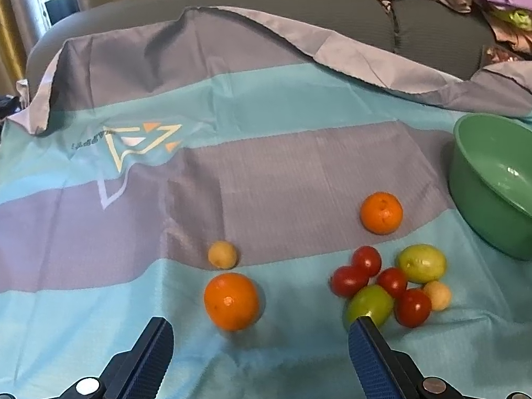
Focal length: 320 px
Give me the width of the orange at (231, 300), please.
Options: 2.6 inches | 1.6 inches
1.6 inches

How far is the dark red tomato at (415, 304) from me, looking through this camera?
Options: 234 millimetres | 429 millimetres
234 millimetres

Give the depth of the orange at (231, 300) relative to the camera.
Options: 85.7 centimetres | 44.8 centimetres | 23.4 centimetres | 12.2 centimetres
23.4 centimetres

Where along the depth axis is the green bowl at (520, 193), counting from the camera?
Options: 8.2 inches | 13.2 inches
13.2 inches

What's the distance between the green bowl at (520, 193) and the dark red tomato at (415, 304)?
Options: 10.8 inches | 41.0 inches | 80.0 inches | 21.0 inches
10.8 inches

